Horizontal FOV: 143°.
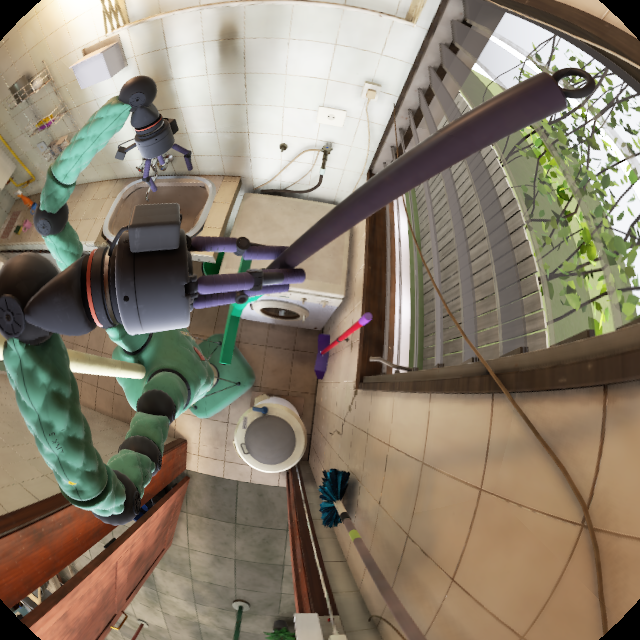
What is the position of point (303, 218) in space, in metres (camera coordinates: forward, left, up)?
(1.226, 0.084, 0.514)

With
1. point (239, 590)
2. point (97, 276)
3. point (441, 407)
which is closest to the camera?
point (97, 276)

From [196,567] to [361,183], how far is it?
305.2 cm

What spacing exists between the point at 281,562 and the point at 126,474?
2018mm

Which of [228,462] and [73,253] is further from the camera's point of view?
[228,462]

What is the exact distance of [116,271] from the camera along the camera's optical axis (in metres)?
0.129

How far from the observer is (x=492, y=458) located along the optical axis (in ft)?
0.722

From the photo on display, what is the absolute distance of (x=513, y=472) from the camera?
0.597ft

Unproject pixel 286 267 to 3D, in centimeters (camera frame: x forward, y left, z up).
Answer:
(22.2, 3.0, 4.6)

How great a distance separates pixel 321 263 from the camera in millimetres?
1177

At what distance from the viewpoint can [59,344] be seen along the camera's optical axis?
0.145 metres

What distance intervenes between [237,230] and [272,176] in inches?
13.04

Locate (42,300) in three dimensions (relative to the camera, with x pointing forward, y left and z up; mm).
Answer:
(98, 186, 13)

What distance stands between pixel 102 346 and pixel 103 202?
4.051ft

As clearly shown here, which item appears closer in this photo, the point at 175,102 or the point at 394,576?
the point at 394,576

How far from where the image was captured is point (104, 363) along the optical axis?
0.513m

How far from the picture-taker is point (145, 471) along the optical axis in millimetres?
349

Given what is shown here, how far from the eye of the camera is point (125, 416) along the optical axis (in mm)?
1517

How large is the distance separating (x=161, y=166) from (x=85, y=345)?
173.9cm

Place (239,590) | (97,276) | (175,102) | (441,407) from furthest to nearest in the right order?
1. (239,590)
2. (175,102)
3. (441,407)
4. (97,276)

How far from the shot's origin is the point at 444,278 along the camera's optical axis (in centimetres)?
179.9

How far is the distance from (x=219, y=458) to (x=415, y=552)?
5.532 ft

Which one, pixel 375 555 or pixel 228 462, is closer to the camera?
pixel 375 555
